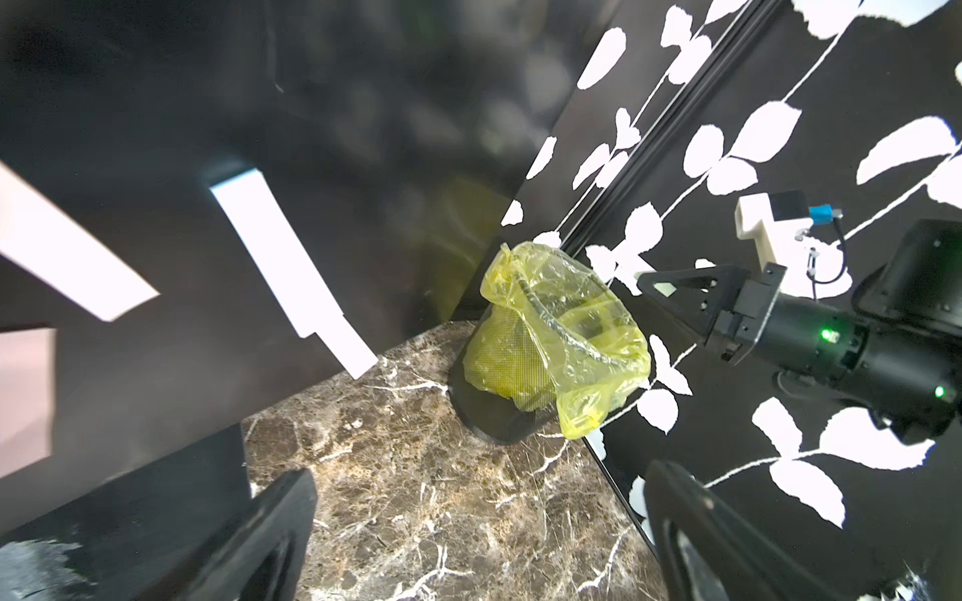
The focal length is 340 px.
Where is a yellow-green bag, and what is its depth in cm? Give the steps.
Location: (559, 347)
Edge pixels: (492, 304), (640, 386)
Apparent size = sqrt((640 - 492)^2 + (386 - 304)^2) = 169 px
Actual size: about 23.5 cm
Depth = focal length * actual size / apparent size = 340 * 23.5 / 169 = 47.3 cm
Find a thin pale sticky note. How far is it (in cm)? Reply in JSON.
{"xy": [88, 280], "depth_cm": 12.9}
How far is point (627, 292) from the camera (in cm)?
72.4
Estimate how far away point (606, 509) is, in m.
0.618
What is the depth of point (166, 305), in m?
0.157
